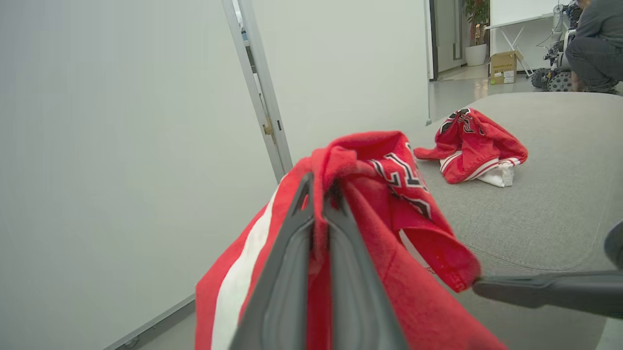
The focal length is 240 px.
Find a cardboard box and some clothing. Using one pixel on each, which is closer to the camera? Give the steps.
Cardboard box: pixel (504, 59), depth ≈ 265.5 cm
Clothing: pixel (479, 151), depth ≈ 45.2 cm
Depths: 45.2 < 265.5
Closer: clothing
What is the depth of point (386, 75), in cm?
108.3
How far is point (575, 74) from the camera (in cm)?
181.4
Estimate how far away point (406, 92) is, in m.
1.193
